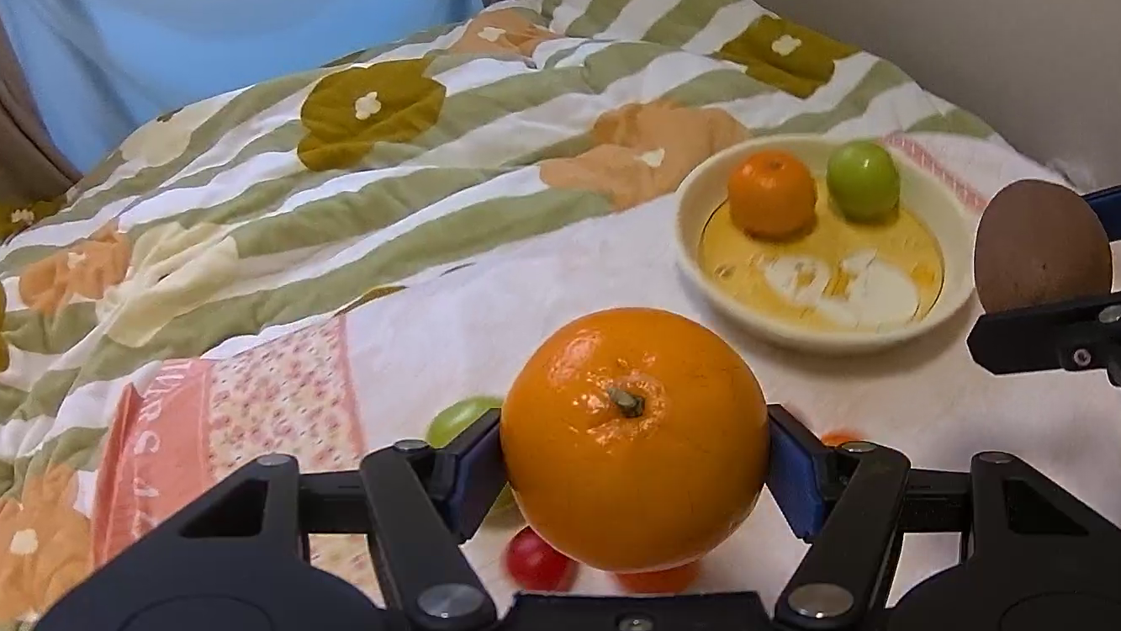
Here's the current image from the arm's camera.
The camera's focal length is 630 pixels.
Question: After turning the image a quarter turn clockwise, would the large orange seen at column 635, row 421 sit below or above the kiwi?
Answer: above

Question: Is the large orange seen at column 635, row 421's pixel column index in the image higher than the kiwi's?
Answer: no

